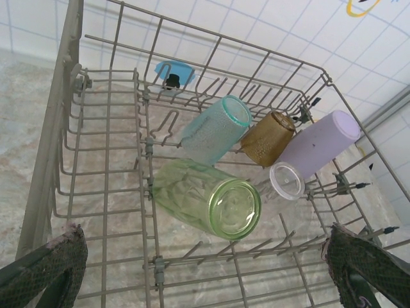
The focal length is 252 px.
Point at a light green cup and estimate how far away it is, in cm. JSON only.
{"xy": [208, 200], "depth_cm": 24.2}
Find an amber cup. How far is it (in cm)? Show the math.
Pixel: (268, 138)
Edge pixels: (251, 158), (285, 115)
Apparent size = √((285 − 251)² + (158 − 115)²) = 55 px
True size ≈ 9.5 cm
Distance = focal length × true size / apparent size = 252 × 9.5 / 55 = 43.5 cm
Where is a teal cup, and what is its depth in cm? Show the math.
Pixel: (214, 131)
Edge pixels: (200, 113), (231, 147)
Apparent size = √((231 − 200)² + (147 − 113)²) = 46 px
True size ≈ 6.8 cm
Distance = focal length × true size / apparent size = 252 × 6.8 / 46 = 37.3 cm
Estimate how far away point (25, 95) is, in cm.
40.5
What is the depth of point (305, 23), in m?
0.51
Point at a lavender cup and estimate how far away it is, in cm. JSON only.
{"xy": [317, 144], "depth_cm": 43.0}
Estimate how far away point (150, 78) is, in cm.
55.9
